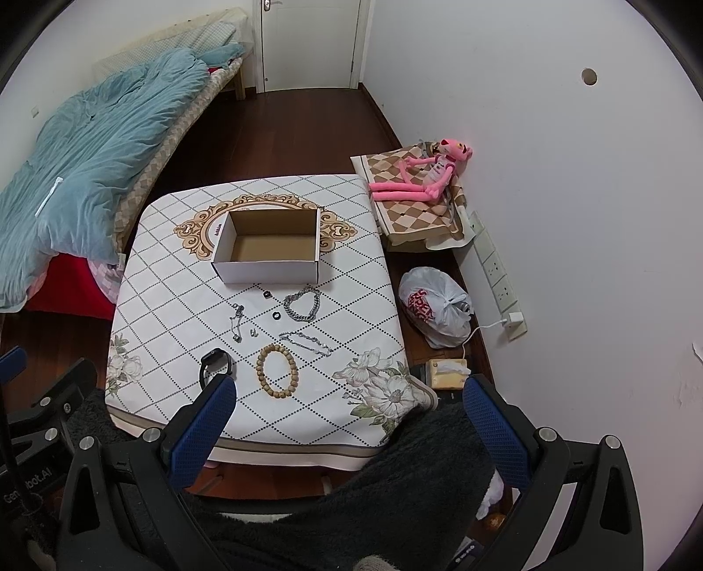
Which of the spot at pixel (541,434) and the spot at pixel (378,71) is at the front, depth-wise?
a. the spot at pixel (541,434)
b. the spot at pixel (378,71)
a

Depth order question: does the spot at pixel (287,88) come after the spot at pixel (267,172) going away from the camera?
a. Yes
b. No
a

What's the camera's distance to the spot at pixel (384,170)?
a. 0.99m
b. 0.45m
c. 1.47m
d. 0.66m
a

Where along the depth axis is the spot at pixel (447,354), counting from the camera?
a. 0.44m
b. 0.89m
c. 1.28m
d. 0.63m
b

